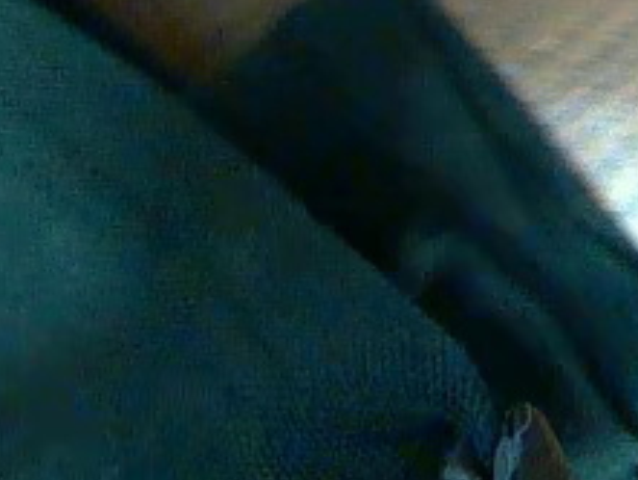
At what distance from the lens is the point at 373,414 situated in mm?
156

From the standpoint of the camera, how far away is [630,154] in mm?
143

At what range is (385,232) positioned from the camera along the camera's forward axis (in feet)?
0.508

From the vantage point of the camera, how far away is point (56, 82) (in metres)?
0.156

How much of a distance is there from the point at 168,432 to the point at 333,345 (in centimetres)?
3.3

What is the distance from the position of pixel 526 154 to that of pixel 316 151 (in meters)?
0.034

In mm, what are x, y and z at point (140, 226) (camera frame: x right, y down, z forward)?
(-28, -3, 160)

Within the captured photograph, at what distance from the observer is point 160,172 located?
15.6 centimetres

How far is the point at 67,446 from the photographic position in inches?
6.89

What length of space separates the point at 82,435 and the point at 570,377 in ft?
0.276

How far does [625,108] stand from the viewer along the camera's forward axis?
141 mm

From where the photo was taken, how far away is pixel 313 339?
15.7 cm

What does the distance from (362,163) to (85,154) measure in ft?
0.145

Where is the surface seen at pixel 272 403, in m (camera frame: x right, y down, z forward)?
(-0.007, 0.026, 0.162)

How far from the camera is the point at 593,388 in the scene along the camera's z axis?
155 millimetres

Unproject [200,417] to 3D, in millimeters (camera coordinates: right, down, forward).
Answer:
(-19, 29, 166)

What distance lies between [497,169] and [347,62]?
29mm
